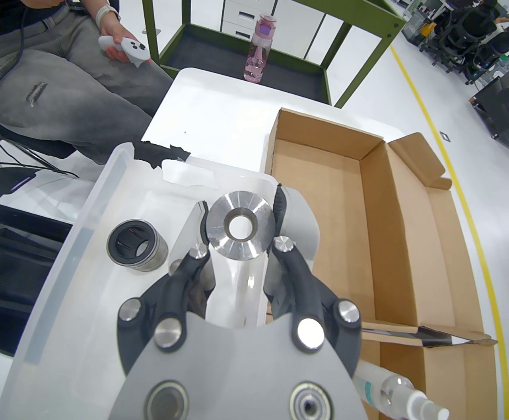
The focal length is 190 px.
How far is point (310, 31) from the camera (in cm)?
139.5
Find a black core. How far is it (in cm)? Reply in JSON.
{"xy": [137, 247], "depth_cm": 23.9}
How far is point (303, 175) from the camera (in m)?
0.366
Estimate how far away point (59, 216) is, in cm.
46.2
